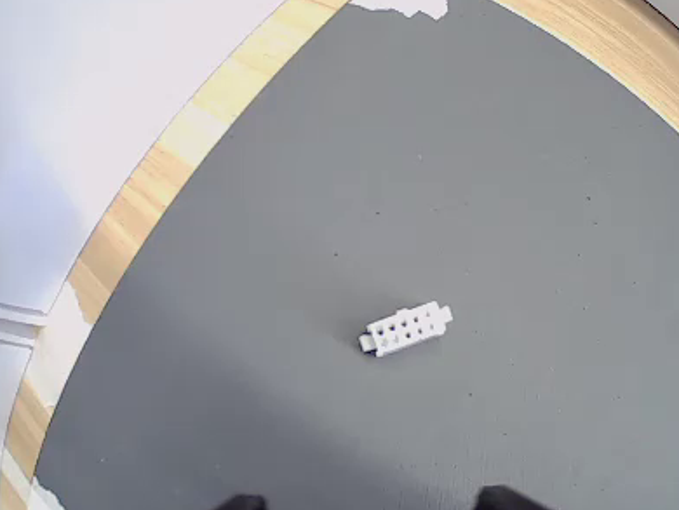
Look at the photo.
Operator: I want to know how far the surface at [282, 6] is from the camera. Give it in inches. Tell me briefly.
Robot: The depth of the surface at [282, 6] is 8.5 inches.
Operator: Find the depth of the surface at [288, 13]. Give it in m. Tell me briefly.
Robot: From the lens, the surface at [288, 13] is about 0.214 meters away.
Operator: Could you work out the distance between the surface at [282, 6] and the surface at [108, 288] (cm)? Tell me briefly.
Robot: The estimated distance from the surface at [108, 288] to the surface at [282, 6] is 15.8 centimeters.
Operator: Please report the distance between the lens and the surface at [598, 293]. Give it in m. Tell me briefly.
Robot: The surface at [598, 293] is at a depth of 0.173 meters.
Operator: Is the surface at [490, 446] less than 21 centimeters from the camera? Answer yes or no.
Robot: Yes
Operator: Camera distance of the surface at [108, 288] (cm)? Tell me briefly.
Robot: In camera coordinates, the surface at [108, 288] has a depth of 18.9 centimeters.
